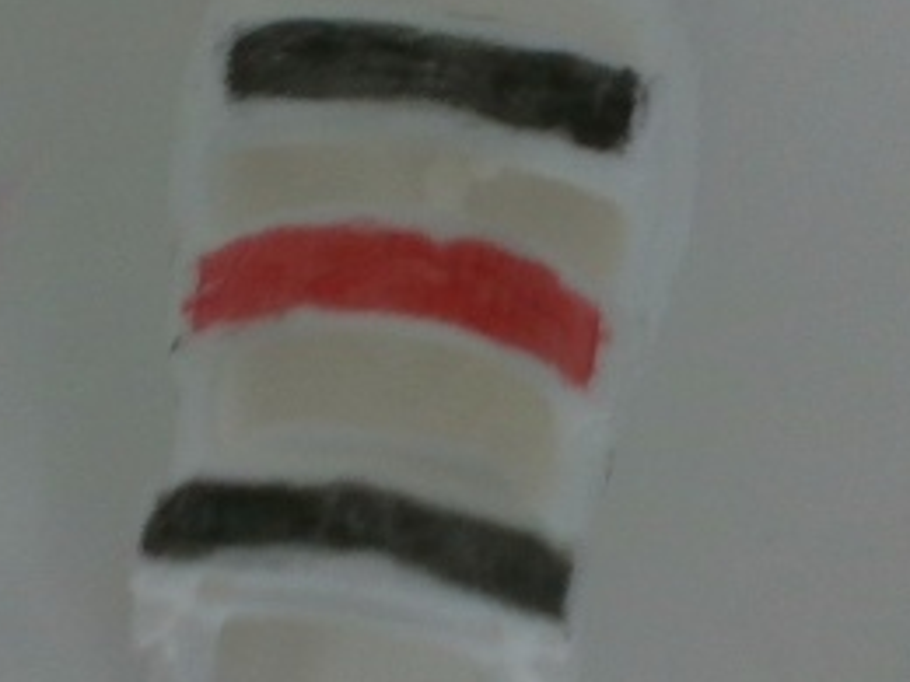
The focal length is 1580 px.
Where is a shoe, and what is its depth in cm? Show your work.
Position in the image: (407, 323)
Edge pixels: (177, 366), (612, 411)
Size in pixels = sqrt((612 - 177)^2 + (411 - 366)^2) = 437 px
True size ≈ 4.3 cm
Distance = focal length * true size / size in pixels = 1580 * 4.3 / 437 = 15.5 cm
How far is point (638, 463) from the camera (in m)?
0.186
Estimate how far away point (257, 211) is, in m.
0.156
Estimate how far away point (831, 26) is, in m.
0.177
